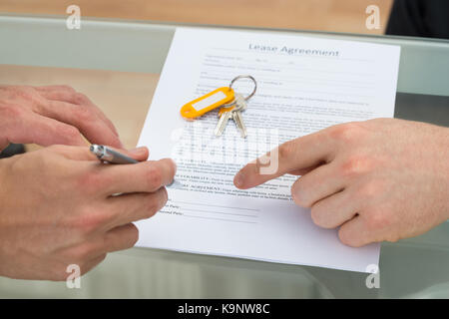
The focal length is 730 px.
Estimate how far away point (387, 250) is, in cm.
58.0
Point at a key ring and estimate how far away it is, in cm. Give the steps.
Location: (248, 96)
Opposite edges: (225, 107), (252, 77)
Size in pixels = √((252 - 225)² + (107 - 77)²) = 40 px
Actual size ≈ 3.7 cm
Depth = focal length × actual size / size in pixels = 730 × 3.7 / 40 = 67.5 cm
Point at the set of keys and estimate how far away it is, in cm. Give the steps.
Location: (226, 105)
Opposite edges: (181, 114), (254, 93)
Size in pixels = √((254 - 181)² + (114 - 93)²) = 76 px
Actual size ≈ 7.0 cm
Depth = focal length × actual size / size in pixels = 730 × 7.0 / 76 = 67.2 cm
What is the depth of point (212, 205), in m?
0.60
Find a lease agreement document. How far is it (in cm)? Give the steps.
Location: (270, 122)
Opposite edges: (193, 251), (316, 38)
Size in pixels = √((316 - 193)² + (251 - 38)²) = 246 px
Actual size ≈ 22.0 cm
Depth = focal length × actual size / size in pixels = 730 × 22.0 / 246 = 65.3 cm
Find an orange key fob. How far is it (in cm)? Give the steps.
Location: (208, 103)
Opposite edges: (181, 114), (232, 91)
Size in pixels = √((232 - 181)² + (114 - 91)²) = 56 px
Actual size ≈ 5.1 cm
Depth = focal length × actual size / size in pixels = 730 × 5.1 / 56 = 66.5 cm
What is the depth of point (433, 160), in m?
0.58
